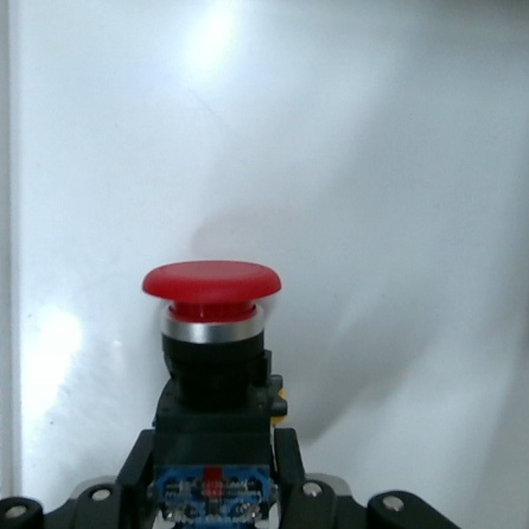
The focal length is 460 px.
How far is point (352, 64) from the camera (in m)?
0.147
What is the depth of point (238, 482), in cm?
12.8
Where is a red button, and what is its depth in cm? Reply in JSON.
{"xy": [206, 291], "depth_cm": 12.4}
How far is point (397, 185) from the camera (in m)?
0.156
